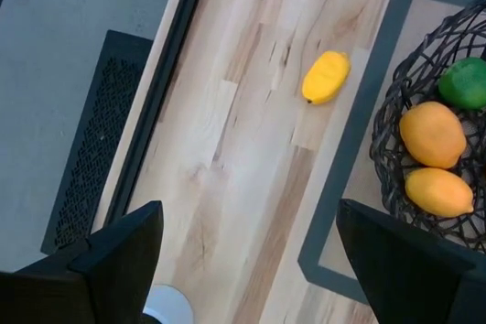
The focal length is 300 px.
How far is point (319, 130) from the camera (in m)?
0.39
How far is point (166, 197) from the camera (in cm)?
42.4
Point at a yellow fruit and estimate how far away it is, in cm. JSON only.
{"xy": [430, 125], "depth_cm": 31.7}
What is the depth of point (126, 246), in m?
0.07
